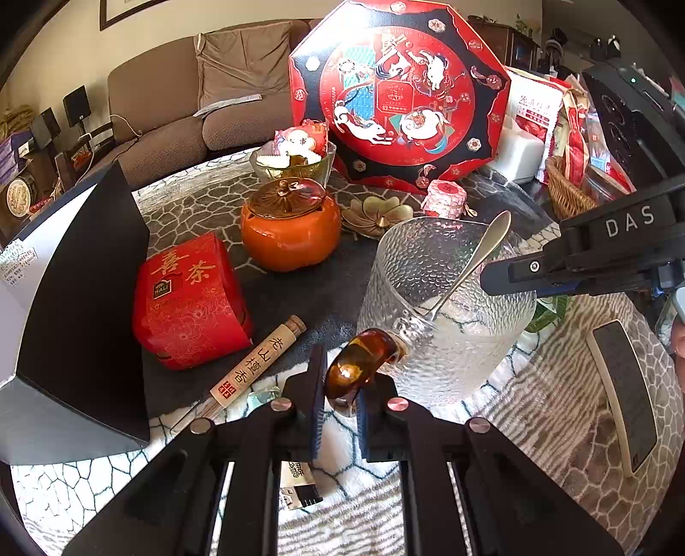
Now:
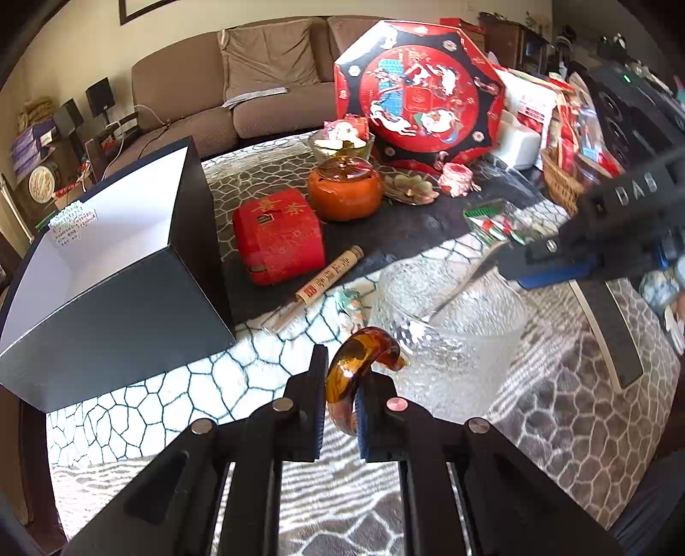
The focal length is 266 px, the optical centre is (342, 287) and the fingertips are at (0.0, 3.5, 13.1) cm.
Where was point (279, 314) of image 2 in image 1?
[195, 412]
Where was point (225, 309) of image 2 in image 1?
[135, 398]
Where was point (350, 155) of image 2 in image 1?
[299, 176]
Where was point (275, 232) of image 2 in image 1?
[169, 314]
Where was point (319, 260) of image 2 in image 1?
[240, 341]
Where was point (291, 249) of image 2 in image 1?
[195, 333]
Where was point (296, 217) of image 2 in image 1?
[197, 288]
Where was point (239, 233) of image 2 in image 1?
[137, 305]
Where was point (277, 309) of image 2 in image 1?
[194, 406]
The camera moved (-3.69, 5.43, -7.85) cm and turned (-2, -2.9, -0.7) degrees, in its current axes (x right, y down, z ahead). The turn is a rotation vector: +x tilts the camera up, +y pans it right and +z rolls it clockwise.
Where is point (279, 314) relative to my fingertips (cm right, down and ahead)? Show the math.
In image 1: (195, 412)
Lens distortion: too large to triangulate
Estimated depth ~ 22.6 cm
Right of the camera ~ -5.5 cm
Down from the camera ~ 2.4 cm
Offset = (right, down, depth) - fingertips = (-5.5, 2.4, 22.6) - (0.0, 3.5, 13.1) = (-5.5, -1.1, 9.5) cm
Between the fingers? no
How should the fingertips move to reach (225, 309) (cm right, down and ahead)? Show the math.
In image 1: (135, 398)
Lens distortion: too large to triangulate
Estimated depth ~ 20.8 cm
Right of the camera ~ -9.8 cm
Down from the camera ~ 1.9 cm
Offset = (right, down, depth) - fingertips = (-9.8, 1.9, 20.8) - (0.0, 3.5, 13.1) = (-9.8, -1.6, 7.7) cm
Between the fingers? no
